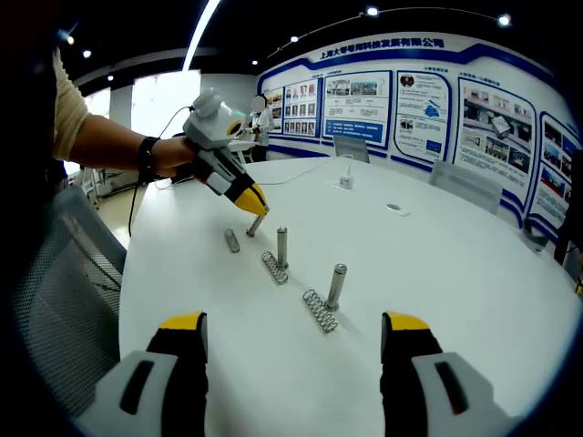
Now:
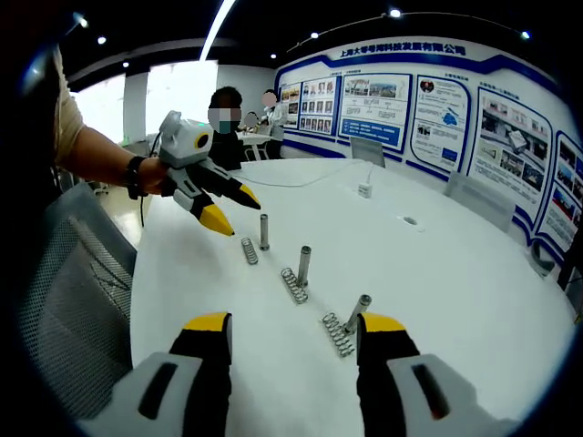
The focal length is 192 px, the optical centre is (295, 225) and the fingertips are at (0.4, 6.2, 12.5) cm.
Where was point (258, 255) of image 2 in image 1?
[240, 244]
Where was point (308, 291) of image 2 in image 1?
[288, 272]
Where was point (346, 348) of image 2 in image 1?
[329, 323]
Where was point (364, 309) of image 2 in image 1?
[342, 279]
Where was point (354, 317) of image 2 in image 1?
[333, 291]
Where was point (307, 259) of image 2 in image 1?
[285, 240]
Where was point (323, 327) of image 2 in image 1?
[304, 304]
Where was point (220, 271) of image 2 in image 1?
[205, 261]
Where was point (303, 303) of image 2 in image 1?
[284, 283]
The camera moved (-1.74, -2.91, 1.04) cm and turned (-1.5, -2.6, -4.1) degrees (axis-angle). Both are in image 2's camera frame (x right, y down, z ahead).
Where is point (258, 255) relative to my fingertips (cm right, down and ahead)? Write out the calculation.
Same point in image 1: (240, 244)
Lens distortion: small
With the camera's turn undone = (240, 244) rotated by (1.5, 2.6, 4.1) degrees = (248, 235)
Shift in y = 235 - 255 = -20 px
Pixels from centre = 235 - 225 = 10 px
Depth = (focal length · move down - pixels from centre · move ahead) / shift = (192 · (-2.91) - 10 · 1.04) / (-20) = (-558.72 - 10.4) / (-20) = -569.12 / (-20) = 28.5 cm
Right of the camera ≈ -5.6 cm
Down from the camera ≈ 4.6 cm
From the fingertips = (right, down, depth) - fingertips = (-5.6, 4.6, 28.5) - (0.4, 6.2, 12.5) = (-6.0, -1.6, 16.0) cm
Between the fingers? no
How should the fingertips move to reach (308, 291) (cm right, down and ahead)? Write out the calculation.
Same point in image 1: (288, 272)
Lens distortion: too large to triangulate
Estimated depth ≈ 23.1 cm
Right of the camera ≈ 1.7 cm
Down from the camera ≈ 8.4 cm
From the fingertips = (right, down, depth) - fingertips = (1.7, 8.4, 23.1) - (0.4, 6.2, 12.5) = (1.3, 2.2, 10.6) cm
Between the fingers? no
